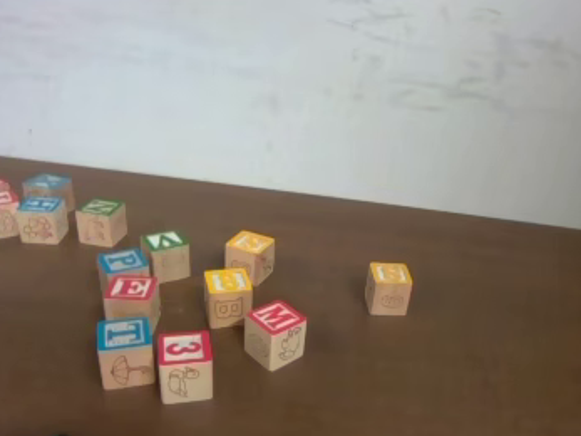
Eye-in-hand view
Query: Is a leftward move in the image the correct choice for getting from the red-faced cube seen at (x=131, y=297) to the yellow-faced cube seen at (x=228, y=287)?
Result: no
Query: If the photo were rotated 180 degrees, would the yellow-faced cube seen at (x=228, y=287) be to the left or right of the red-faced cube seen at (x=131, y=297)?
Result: left
